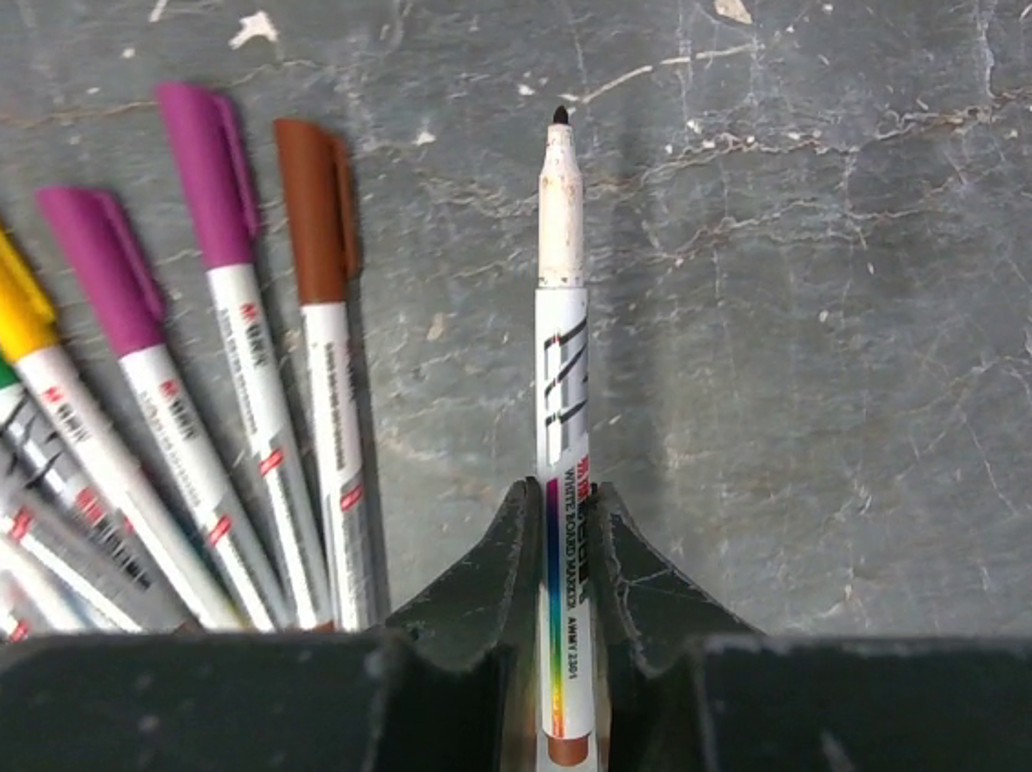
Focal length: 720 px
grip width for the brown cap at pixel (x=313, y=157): 1.4 cm
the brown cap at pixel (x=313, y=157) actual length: 4.0 cm
